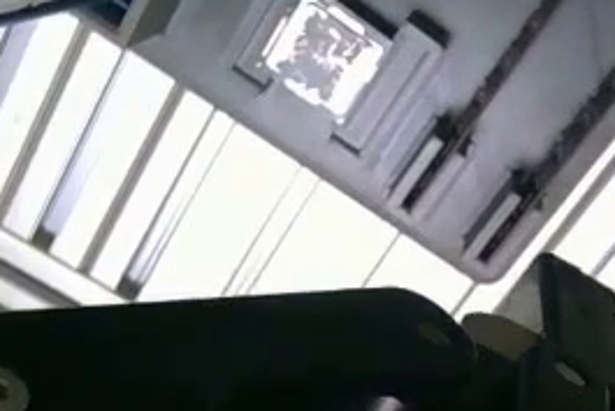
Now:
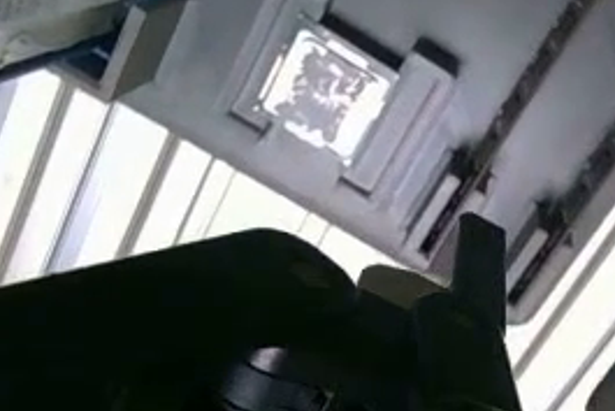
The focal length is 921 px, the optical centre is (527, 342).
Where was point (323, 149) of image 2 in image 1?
[318, 107]
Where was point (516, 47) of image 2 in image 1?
[501, 25]
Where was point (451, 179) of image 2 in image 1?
[434, 142]
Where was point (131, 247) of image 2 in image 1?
[131, 193]
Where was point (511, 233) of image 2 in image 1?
[487, 196]
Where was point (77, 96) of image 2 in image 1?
[93, 41]
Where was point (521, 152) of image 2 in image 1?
[500, 121]
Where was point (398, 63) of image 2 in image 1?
[392, 32]
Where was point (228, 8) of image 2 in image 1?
out of view
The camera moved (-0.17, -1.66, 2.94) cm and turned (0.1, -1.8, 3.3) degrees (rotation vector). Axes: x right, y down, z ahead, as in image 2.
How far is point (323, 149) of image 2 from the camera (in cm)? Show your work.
In image 1: (318, 107)
Lens distortion: small
Without the rotation = (318, 107) rotated by (-0.1, 1.8, -3.3) degrees = (335, 122)
Shift in y = 122 − 149 = -27 px
Pixels from centre = 122 − 342 = -220 px
Depth = (focal length × move down − pixels from centre × move ahead) ÷ shift = (921 × (-1.66) − (-220) × 2.94) ÷ (-27) = (-1528.86 − (-646.8)) ÷ (-27) = -882.06 ÷ (-27) = 32.7 cm
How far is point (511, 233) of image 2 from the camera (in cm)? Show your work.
In image 1: (487, 196)
Lens distortion: small
Without the rotation = (487, 196) rotated by (-0.1, 1.8, -3.3) degrees = (508, 200)
Shift in y = 200 − 233 = -33 px
Pixels from centre = 200 − 342 = -142 px
Depth = (focal length × move down − pixels from centre × move ahead) ÷ shift = (921 × (-1.66) − (-142) × 2.94) ÷ (-33) = (-1528.86 − (-417.48)) ÷ (-33) = -1111.38 ÷ (-33) = 33.7 cm
